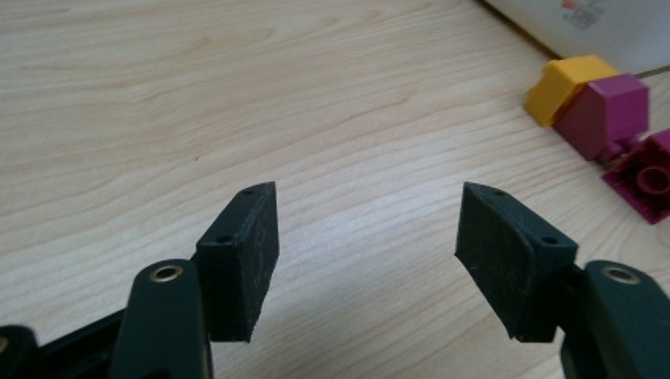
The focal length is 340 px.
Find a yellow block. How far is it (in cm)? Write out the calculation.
Position in the image: (568, 73)
Edges: (549, 62), (574, 94)
Size in the image = sqrt((574 - 549)**2 + (94 - 62)**2) = 41 px
True size ~ 2.2 cm
Depth = focal length * true size / size in the image = 340 * 2.2 / 41 = 18.2 cm
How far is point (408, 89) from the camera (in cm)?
20.8
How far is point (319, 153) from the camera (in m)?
0.171
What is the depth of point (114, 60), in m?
0.196
